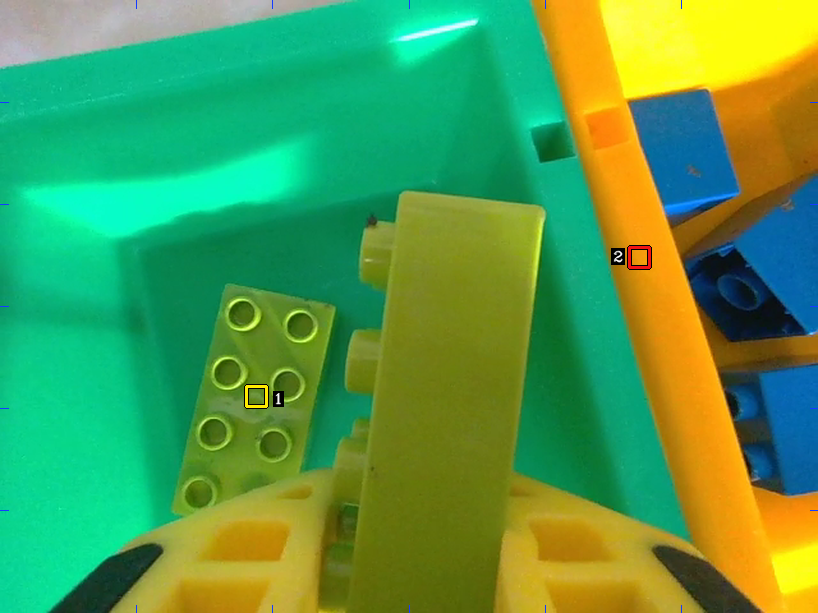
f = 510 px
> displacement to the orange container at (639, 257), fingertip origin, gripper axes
0.04 m to the right, 0.04 m up and 0.01 m forward
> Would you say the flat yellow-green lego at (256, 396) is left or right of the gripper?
left
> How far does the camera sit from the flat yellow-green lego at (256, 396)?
0.13 m
